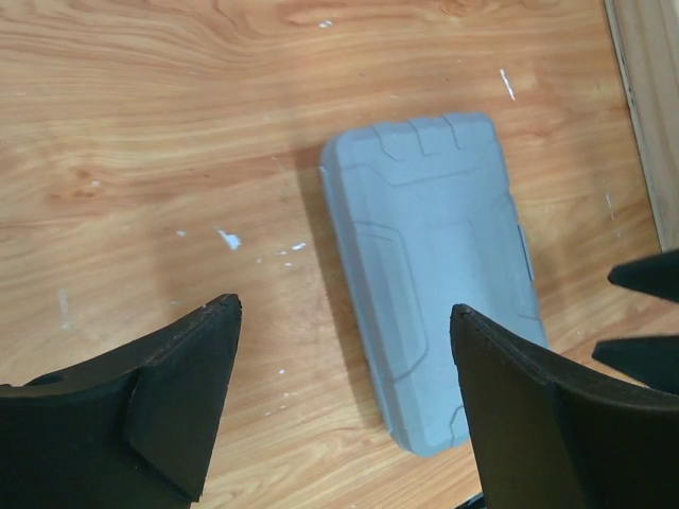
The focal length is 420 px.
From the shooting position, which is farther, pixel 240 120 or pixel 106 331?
pixel 240 120

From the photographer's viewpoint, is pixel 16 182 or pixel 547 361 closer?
pixel 547 361

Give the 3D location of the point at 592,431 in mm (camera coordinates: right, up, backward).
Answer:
(38, -27, -63)

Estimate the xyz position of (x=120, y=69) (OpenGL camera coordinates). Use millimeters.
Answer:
(-127, 106, -231)

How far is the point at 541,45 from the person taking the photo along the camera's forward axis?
1.147 ft

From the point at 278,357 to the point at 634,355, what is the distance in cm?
19.1

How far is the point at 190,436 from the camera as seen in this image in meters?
0.105

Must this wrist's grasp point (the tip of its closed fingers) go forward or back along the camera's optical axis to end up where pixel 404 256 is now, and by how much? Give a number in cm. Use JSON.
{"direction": "forward", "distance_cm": 8.8}

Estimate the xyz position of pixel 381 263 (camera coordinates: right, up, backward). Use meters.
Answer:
(0.020, -0.003, -0.232)

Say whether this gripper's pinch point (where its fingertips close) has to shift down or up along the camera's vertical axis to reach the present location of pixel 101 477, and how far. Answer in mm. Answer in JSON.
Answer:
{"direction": "down", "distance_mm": 19}

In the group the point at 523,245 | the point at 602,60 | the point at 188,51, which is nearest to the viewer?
the point at 188,51

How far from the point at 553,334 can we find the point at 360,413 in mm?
177

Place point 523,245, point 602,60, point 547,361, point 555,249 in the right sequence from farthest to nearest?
1. point 602,60
2. point 555,249
3. point 523,245
4. point 547,361

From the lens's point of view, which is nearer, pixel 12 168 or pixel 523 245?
pixel 12 168

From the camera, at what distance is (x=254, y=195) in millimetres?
255

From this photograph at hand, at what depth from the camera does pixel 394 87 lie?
29.5 centimetres

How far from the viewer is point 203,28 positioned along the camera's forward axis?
24.8 centimetres

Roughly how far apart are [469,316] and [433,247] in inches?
4.65

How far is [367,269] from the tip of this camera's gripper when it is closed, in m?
0.082

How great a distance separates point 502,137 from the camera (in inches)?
12.93

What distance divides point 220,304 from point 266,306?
121 mm

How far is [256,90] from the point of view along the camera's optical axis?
25.8cm

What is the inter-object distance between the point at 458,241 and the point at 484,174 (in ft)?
0.156

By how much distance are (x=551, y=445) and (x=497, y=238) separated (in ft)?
0.653

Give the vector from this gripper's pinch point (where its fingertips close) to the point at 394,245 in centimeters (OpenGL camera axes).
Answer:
(2.8, 2.6, -8.6)

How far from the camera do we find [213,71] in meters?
0.249

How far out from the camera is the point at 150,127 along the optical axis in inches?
9.25
